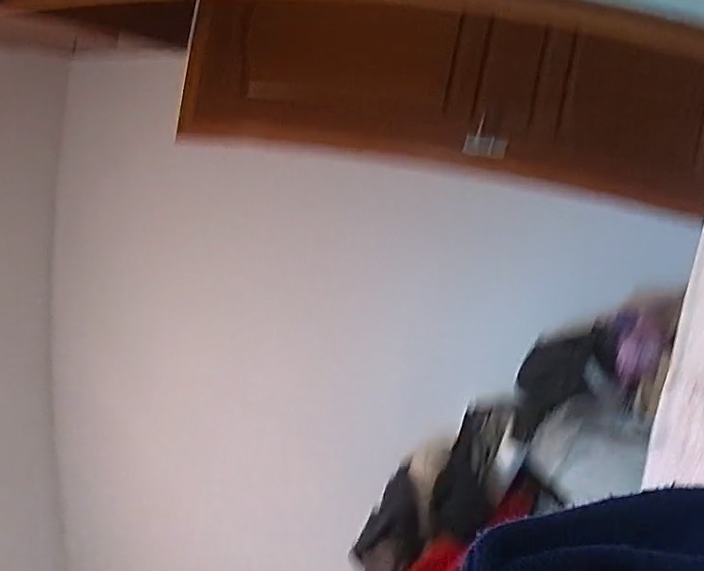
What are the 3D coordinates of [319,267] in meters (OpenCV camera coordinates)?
(-0.121, -0.068, 2.608)

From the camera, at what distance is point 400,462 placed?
2607mm

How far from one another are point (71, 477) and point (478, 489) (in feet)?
6.727

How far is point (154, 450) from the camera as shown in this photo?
2931mm

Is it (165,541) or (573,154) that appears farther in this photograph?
(165,541)

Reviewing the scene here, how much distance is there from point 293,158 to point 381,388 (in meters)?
0.922

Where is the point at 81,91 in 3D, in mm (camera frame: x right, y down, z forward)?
(-1176, -870, 2787)

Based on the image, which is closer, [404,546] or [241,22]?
[404,546]

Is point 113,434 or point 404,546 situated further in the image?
point 113,434

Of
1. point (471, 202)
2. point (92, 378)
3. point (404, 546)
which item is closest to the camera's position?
point (404, 546)

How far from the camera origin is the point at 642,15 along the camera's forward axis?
1.173 metres

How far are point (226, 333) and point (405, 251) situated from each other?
0.785 m

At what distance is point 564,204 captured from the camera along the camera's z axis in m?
2.328

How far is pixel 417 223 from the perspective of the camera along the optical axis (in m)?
2.485

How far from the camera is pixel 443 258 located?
2.471 m

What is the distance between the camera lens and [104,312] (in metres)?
2.886

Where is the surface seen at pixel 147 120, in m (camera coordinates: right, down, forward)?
(-0.837, -0.691, 2.723)

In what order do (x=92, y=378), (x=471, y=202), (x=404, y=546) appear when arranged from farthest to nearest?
(x=92, y=378) > (x=471, y=202) > (x=404, y=546)

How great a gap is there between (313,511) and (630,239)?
1627 mm

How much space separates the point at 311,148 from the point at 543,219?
2.874ft

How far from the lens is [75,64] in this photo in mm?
2800

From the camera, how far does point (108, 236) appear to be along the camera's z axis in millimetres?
2828

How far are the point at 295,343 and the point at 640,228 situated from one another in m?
1.337
